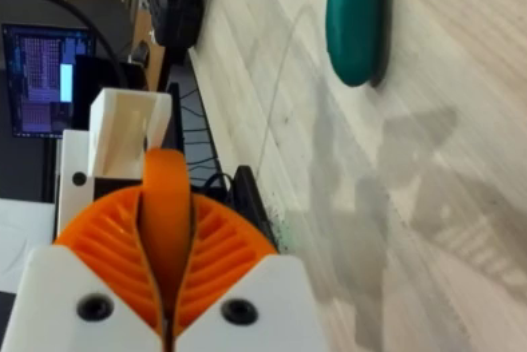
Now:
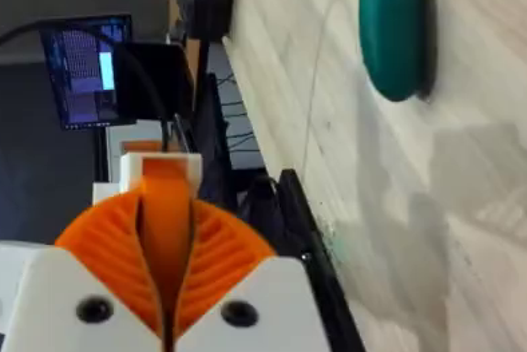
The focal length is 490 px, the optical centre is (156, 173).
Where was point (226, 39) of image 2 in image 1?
[193, 50]
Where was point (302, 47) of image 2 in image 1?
[268, 52]
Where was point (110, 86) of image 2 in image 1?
[67, 98]
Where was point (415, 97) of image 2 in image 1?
[368, 84]
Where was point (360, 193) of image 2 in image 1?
[311, 181]
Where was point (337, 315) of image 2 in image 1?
hidden
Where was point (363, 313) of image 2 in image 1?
hidden
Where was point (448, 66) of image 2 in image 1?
[399, 56]
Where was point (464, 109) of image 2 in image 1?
[411, 92]
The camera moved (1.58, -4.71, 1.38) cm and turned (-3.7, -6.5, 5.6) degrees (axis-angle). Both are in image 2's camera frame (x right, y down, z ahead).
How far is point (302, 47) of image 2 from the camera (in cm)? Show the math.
In image 1: (268, 52)
Lens distortion: small
With the camera's turn undone = (268, 52) rotated by (3.7, 6.5, -5.6) degrees = (316, 0)
Shift in y = 0 - 47 = -47 px
Pixels from centre = 0 - 173 = -173 px
Depth = (focal length * move down - pixels from centre * move ahead) / shift = (490 * (-4.71) - (-173) * 1.38) / (-47) = (-2307.9 - (-238.74)) / (-47) = -2069.16 / (-47) = 44.0 cm
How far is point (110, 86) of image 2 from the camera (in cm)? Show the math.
In image 1: (67, 98)
Lens distortion: small
With the camera's turn undone = (67, 98) rotated by (3.7, 6.5, -5.6) degrees = (114, 73)
Shift in y = 73 - 86 = -13 px
Pixels from centre = 73 - 173 = -100 px
Depth = (focal length * move down - pixels from centre * move ahead) / shift = (490 * (-4.71) - (-100) * 1.38) / (-13) = (-2307.9 - (-138)) / (-13) = -2169.9 / (-13) = 166.9 cm
